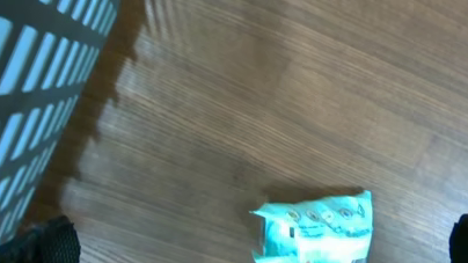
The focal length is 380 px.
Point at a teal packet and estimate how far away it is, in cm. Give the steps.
Location: (317, 231)
Opposite edges: (262, 240), (371, 234)
Span in pixels = √((371 − 262)² + (240 − 234)²) = 109 px
True span ≈ 9.7 cm
Depth = focal length × true span / span in pixels = 380 × 9.7 / 109 = 33.8 cm
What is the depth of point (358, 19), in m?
0.35
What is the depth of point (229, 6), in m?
0.33
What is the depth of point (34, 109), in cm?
18.0
